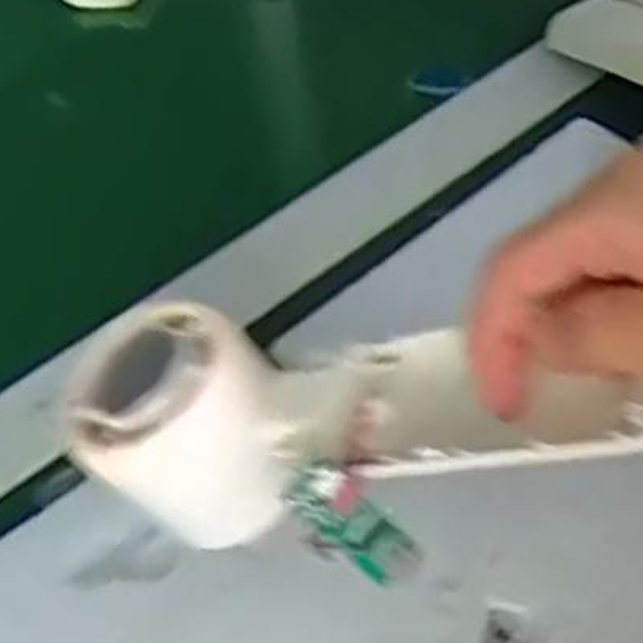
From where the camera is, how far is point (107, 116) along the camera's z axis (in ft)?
2.059

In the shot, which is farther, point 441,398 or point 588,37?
point 588,37

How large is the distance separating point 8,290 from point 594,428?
478 millimetres

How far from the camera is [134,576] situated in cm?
35.3

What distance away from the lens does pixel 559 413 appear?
0.916 feet

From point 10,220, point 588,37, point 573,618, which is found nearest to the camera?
point 573,618

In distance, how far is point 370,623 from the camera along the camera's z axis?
33.0cm

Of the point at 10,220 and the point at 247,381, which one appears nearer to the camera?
the point at 247,381

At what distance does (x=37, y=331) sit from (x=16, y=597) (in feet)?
1.142

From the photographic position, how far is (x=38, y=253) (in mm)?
668

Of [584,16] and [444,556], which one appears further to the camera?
[584,16]

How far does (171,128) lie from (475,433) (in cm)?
38.9

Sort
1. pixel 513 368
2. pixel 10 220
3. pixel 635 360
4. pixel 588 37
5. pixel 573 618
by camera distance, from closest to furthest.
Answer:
pixel 635 360 → pixel 513 368 → pixel 573 618 → pixel 588 37 → pixel 10 220

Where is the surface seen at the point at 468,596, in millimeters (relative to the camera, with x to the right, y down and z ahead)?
(45, 83, 334)

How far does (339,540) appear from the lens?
0.281 metres

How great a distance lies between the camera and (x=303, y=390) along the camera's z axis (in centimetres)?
30.5

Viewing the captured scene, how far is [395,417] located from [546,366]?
0.045 meters

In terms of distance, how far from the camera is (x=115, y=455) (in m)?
0.305

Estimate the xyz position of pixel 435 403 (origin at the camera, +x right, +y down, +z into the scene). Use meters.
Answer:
(0.031, 0.022, 0.295)

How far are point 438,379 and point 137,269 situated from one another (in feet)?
1.316

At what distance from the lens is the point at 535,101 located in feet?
1.663

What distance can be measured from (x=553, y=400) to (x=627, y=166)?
2.55 inches

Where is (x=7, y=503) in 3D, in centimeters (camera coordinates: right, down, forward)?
(-10.5, 6.0, 37.1)
